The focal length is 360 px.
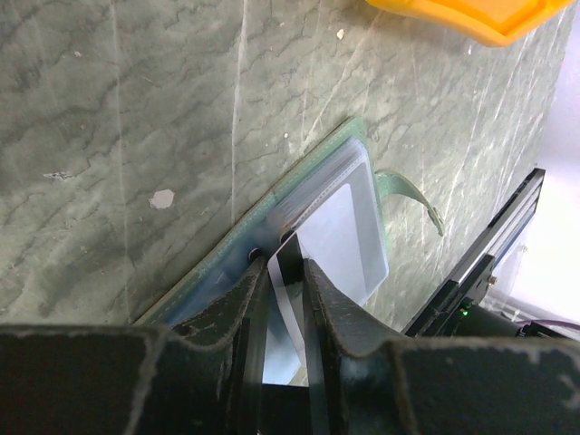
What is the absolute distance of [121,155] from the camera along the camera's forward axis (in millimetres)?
101

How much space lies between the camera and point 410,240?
0.861 feet

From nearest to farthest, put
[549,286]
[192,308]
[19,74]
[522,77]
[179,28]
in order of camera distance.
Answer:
[19,74] → [179,28] → [192,308] → [522,77] → [549,286]

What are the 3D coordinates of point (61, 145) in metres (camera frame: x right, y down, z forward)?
(-0.058, -0.019, 0.090)

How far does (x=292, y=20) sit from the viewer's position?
4.97 inches

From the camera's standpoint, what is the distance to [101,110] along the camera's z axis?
0.307 feet

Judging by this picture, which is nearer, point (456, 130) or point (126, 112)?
point (126, 112)

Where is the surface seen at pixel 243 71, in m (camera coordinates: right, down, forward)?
(-0.015, -0.050, 0.119)

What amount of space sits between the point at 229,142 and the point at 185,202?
0.085 ft

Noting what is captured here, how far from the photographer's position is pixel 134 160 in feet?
0.341

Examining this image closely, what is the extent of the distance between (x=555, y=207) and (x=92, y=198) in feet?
2.114

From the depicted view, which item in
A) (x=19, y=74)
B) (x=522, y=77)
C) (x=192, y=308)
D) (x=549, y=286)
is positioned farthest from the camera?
(x=549, y=286)

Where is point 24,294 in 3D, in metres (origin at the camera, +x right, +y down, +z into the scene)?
(-0.072, 0.020, 0.095)

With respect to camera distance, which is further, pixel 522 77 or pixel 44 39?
pixel 522 77

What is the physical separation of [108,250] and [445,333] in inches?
14.30

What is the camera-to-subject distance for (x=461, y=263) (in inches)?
15.05

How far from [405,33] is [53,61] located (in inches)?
6.14

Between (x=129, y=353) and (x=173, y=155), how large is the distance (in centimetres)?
9.0

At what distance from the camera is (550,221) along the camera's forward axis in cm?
55.9

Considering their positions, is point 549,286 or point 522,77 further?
point 549,286

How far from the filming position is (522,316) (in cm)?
65.7

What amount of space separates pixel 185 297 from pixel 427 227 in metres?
0.207

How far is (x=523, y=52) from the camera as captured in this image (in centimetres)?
30.1
